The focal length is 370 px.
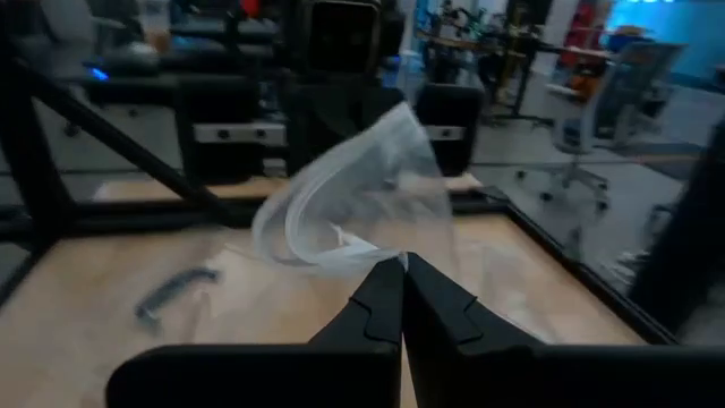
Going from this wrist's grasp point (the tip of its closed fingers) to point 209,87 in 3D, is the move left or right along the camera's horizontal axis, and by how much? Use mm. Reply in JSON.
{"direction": "left", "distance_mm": 95}

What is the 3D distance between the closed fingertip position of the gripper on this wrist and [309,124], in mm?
123

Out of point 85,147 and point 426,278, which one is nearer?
point 426,278

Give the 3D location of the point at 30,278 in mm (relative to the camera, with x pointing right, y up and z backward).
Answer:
(-404, -88, -436)

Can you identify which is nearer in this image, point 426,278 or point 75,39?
point 426,278

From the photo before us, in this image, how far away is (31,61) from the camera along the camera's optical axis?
41.6cm

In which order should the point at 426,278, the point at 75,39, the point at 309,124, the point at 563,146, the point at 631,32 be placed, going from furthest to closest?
the point at 631,32 > the point at 75,39 > the point at 563,146 > the point at 309,124 > the point at 426,278

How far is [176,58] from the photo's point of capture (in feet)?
2.95

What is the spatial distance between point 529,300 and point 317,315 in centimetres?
28.0

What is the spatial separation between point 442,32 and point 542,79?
1.44 m

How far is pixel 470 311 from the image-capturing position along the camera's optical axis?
68mm

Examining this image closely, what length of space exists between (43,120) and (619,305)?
0.76 m

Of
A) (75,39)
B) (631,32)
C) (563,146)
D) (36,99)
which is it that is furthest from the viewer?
(631,32)

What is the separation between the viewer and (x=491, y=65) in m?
4.26

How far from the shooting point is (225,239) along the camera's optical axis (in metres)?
0.53

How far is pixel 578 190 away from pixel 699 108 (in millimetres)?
2638

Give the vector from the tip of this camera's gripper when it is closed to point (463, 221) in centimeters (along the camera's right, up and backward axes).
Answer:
(16.5, -1.1, -54.7)

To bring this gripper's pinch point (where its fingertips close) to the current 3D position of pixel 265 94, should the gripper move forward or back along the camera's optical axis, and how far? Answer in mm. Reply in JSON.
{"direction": "forward", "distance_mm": 103}

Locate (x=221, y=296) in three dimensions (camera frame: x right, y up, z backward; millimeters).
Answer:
(-173, -109, -436)

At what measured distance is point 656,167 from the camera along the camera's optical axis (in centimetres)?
340.2

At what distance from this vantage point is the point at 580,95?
14.249ft

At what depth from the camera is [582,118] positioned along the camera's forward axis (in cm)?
237.8

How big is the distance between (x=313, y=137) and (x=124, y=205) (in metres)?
0.49

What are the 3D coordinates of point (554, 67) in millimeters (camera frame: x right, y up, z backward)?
(2439, 1781, -4708)

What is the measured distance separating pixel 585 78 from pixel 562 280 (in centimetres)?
501.2

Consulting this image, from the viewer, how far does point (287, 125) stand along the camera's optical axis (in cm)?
20.8

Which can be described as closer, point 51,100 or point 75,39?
point 51,100
